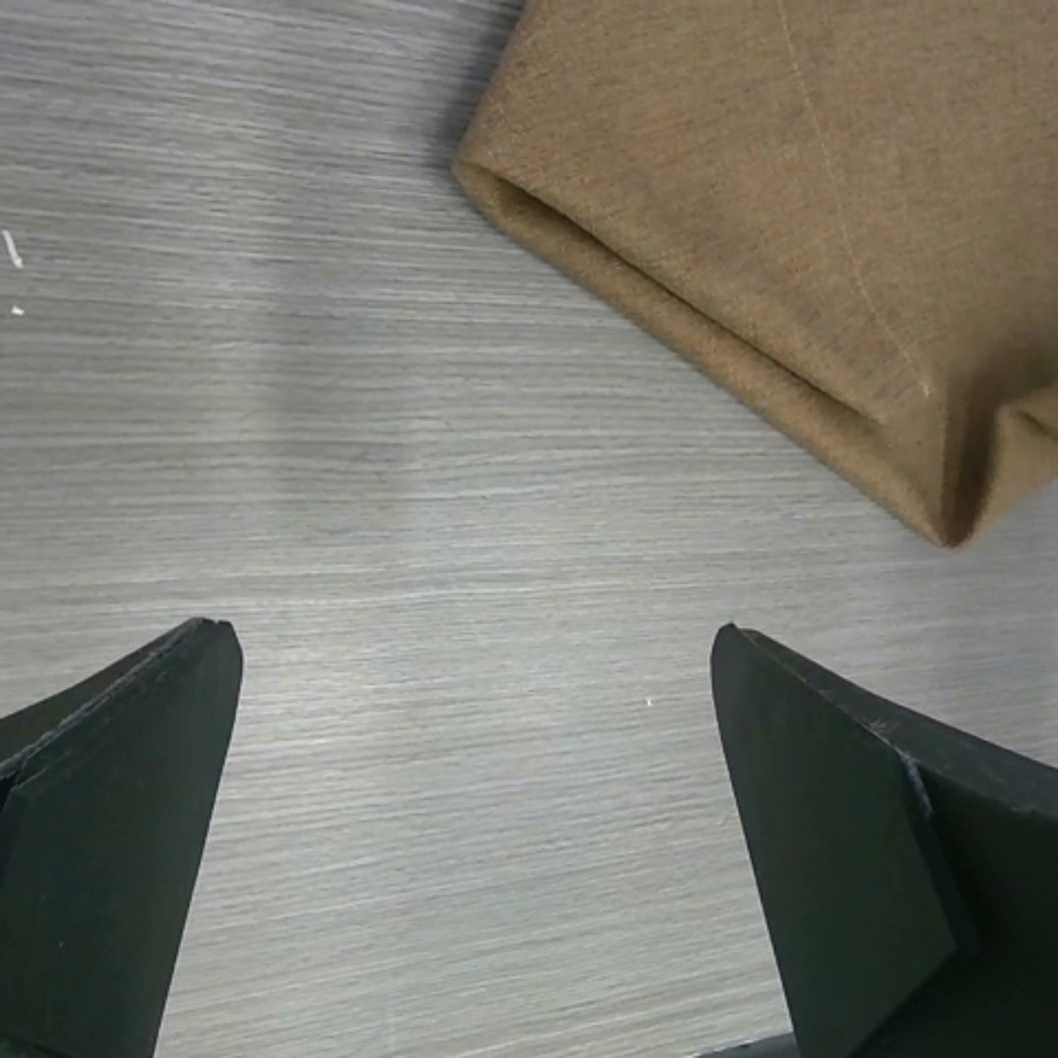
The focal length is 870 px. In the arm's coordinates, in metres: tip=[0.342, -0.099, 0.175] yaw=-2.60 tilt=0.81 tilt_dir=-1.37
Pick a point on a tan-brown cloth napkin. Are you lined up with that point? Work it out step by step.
Tan-brown cloth napkin: pixel (836, 197)
Spot straight below the gripper: (325, 533)
Offset right in the image ≈ 0.206 m
Offset up in the image ≈ 0.128 m
Image right, in the arm's axes = (cos(yaw), sin(yaw)) = (cos(-2.60), sin(-2.60)) = (-0.857, -0.516)
Image up, in the arm's axes = (-sin(yaw), cos(yaw)) = (0.516, -0.857)
Move = offset right × image right + offset up × image up = 0.206 × (-0.857, -0.516) + 0.128 × (0.516, -0.857) = (-0.110, -0.216) m
Target = tip + move = (0.342, -0.099) + (-0.110, -0.216) = (0.232, -0.315) m
Length of the move = √((-0.110)² + (-0.216)²) = 0.242 m
Lined up (within 0.02 m)? 0.242 ≥ 0.02, so no
